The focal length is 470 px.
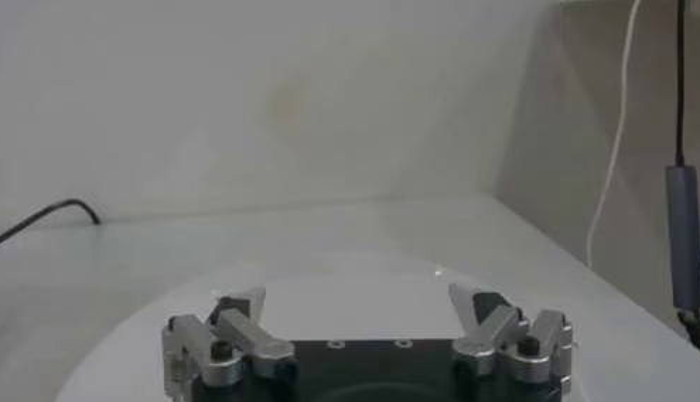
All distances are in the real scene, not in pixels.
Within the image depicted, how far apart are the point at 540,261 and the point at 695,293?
127 mm

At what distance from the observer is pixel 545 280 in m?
0.438

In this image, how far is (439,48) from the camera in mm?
630

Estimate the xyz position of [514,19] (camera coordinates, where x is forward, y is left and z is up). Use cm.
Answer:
(63.7, -22.5, 25.0)

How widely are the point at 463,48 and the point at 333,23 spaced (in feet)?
0.599

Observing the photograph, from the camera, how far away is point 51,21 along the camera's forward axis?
0.533 m

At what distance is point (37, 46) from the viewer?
537mm

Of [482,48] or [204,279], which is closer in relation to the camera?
[204,279]

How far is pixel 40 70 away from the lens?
54.5 centimetres

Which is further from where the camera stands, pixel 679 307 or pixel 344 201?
pixel 344 201

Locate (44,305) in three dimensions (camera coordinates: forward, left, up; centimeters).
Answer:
(42.2, 28.2, -9.6)

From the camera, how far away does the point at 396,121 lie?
2.120 feet

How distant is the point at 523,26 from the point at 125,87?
537 mm

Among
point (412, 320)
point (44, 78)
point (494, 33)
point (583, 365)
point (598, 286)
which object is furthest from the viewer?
point (494, 33)

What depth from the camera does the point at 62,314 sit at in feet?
1.332

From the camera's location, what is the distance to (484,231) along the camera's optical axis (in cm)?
55.0

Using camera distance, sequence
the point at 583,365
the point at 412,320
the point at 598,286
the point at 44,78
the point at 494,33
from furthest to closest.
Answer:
the point at 494,33 → the point at 44,78 → the point at 598,286 → the point at 412,320 → the point at 583,365

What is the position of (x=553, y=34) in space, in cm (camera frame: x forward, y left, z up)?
(65.4, -28.6, 23.4)

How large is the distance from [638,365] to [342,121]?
1.418 ft

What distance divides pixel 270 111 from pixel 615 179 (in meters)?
0.543

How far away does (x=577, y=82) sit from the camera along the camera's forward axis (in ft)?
2.231

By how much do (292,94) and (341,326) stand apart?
344 millimetres

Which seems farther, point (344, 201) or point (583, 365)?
point (344, 201)
